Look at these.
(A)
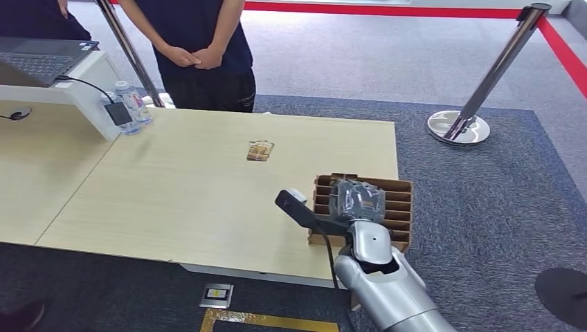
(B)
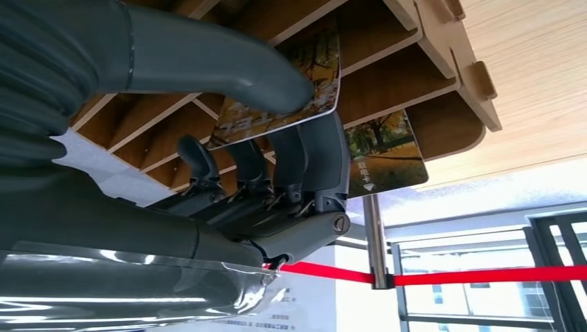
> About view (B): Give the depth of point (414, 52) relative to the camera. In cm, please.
14.4
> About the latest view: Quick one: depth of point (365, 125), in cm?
16.6
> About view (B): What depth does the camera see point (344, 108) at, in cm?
15.5
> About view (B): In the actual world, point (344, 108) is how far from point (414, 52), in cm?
4.1
